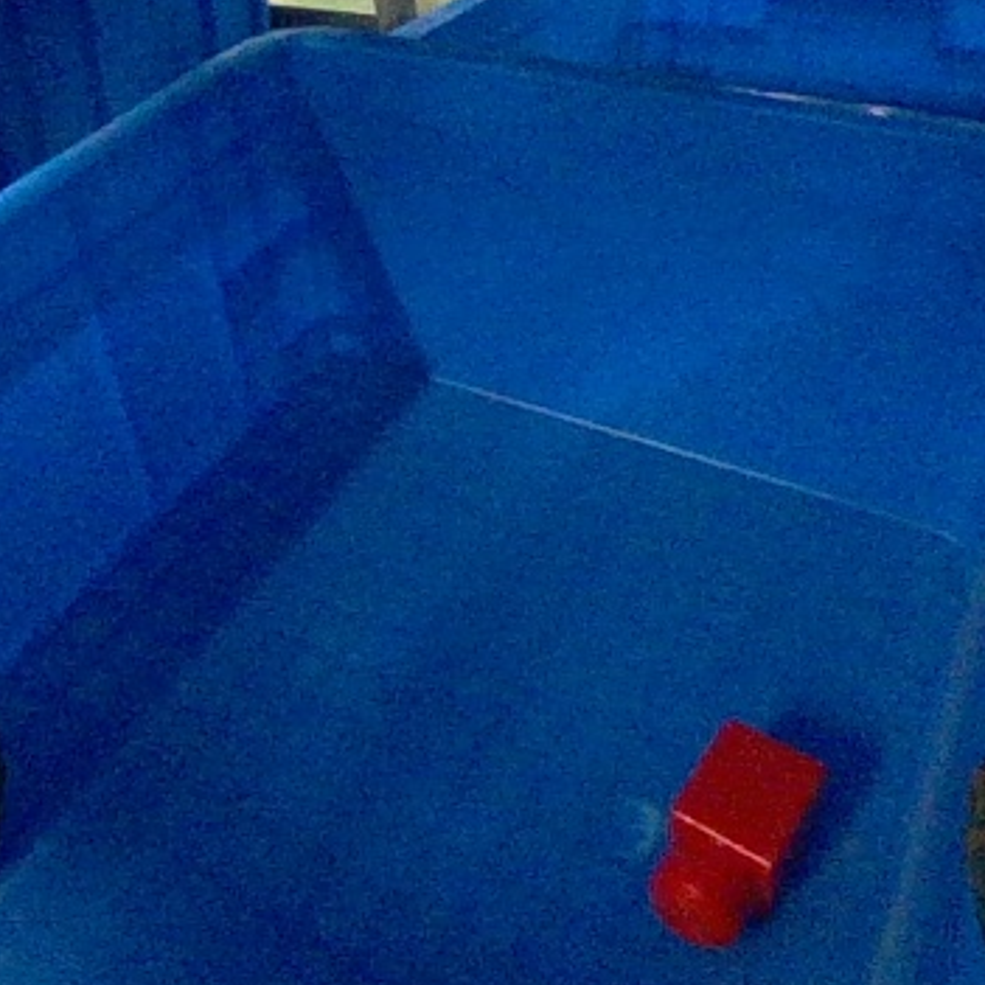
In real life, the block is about 6.1 cm long.
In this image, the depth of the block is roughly 30.1 cm.
